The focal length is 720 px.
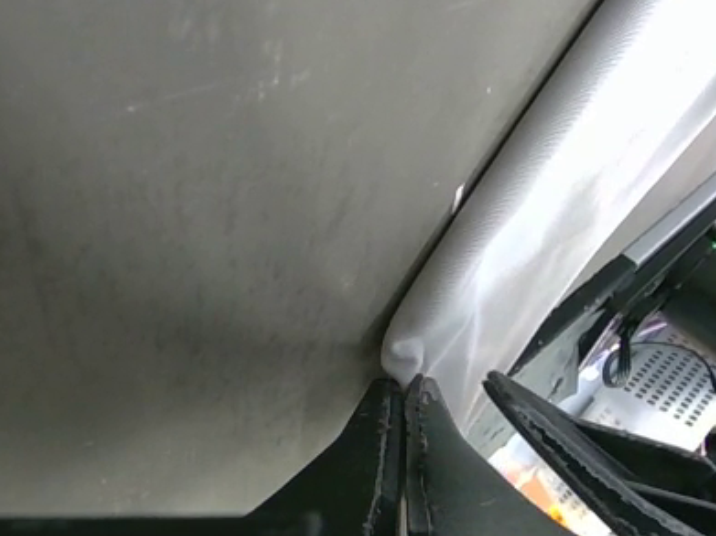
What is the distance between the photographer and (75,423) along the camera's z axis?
8.7cm

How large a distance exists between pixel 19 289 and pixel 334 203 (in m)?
0.043

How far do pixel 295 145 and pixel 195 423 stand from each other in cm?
5.1

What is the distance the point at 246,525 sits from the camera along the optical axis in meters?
0.034

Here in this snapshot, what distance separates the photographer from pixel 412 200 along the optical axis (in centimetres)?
11.6

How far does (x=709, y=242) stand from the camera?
40.8 centimetres

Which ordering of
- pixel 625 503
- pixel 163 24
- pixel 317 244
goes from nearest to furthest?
pixel 163 24 < pixel 317 244 < pixel 625 503

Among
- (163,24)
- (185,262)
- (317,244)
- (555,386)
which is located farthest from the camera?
(555,386)

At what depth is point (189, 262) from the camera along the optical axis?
0.270 ft

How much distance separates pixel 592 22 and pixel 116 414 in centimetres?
9.6

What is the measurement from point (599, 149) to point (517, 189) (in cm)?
2.9

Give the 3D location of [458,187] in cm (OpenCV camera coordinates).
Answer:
(1.8, -1.4, 12.6)

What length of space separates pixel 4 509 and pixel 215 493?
5.4 centimetres

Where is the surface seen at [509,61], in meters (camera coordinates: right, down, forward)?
(0.023, -0.031, 0.107)

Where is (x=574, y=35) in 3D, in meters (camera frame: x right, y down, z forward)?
(0.036, -0.039, 0.119)

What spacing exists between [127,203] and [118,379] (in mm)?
28

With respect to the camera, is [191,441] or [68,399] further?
[191,441]

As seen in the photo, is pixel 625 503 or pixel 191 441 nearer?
pixel 191 441

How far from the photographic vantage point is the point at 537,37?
0.109 metres

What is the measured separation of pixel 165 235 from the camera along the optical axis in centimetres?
7.6

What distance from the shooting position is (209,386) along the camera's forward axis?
0.106m

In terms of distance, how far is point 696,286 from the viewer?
0.404m

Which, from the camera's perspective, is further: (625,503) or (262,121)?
(625,503)
